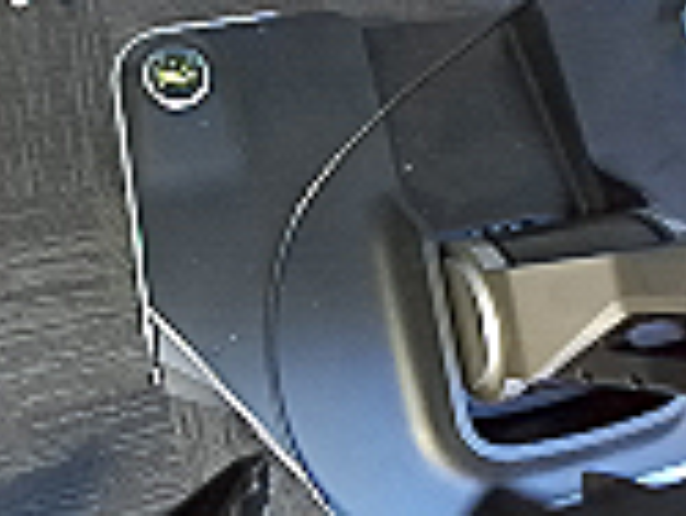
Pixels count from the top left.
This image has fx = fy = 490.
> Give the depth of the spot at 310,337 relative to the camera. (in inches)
It's about 15.5 inches away.
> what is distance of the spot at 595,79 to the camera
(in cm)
Around 50.4 centimeters.
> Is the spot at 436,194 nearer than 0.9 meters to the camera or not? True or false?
true
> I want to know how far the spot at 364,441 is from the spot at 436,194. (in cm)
About 23.2 centimeters apart.
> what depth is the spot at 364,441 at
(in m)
The camera is 0.379 meters from the spot at 364,441.
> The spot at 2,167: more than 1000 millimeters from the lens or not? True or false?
false
